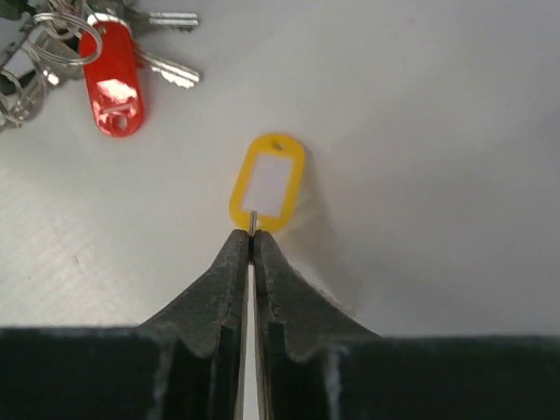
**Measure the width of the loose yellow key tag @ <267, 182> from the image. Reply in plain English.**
The width across the loose yellow key tag @ <267, 182> works out to 2.4cm.

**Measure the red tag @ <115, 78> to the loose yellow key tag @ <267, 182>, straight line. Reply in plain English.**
The loose yellow key tag @ <267, 182> lies at a distance from the red tag @ <115, 78> of about 7.4cm.

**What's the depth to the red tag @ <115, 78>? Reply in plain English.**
The distance between the lens and the red tag @ <115, 78> is 18.6cm.

